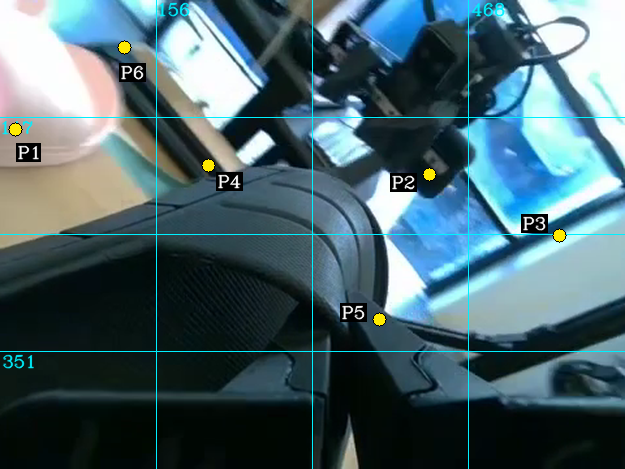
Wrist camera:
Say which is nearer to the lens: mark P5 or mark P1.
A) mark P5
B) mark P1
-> A)
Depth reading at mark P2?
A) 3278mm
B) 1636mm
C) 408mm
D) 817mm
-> C)
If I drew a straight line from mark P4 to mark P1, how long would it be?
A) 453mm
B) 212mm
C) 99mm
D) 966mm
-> A)
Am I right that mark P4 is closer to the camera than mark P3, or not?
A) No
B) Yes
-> B)
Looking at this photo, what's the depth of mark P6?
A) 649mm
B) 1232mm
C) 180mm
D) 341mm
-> A)
